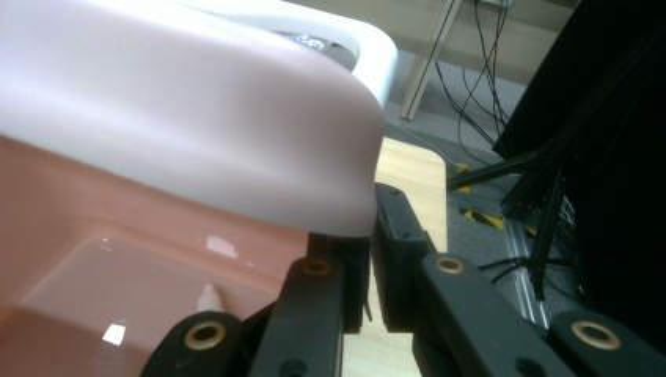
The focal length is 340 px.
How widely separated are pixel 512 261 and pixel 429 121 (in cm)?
78.6

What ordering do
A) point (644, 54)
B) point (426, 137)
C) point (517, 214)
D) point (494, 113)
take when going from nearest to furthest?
point (644, 54) → point (517, 214) → point (426, 137) → point (494, 113)

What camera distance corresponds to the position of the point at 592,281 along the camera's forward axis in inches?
41.14

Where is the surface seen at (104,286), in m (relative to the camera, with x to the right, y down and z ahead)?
(-0.177, 0.076, 0.263)

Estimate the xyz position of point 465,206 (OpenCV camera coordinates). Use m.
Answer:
(0.507, 0.070, 1.299)

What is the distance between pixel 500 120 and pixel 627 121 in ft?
2.289

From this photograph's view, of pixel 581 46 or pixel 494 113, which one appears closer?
pixel 581 46

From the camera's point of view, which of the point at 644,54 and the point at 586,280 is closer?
the point at 644,54

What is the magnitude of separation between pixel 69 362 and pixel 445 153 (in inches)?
57.84

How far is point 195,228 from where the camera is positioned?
265 millimetres

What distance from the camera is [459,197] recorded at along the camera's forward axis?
1.330 m

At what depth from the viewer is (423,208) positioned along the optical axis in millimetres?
390

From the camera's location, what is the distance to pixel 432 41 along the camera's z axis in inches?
55.30

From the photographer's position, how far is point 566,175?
111.2 cm

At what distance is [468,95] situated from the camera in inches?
74.25

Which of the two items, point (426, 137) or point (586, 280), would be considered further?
point (426, 137)

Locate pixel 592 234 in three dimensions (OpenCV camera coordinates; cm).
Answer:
(84.0, 15.0, 109.2)

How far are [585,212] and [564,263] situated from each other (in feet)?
0.605

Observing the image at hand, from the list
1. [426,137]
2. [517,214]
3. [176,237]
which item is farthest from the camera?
[426,137]

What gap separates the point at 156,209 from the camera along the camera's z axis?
262 mm

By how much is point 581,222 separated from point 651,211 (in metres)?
0.263

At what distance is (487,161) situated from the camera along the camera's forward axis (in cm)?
151.6

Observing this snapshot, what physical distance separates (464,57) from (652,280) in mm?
980
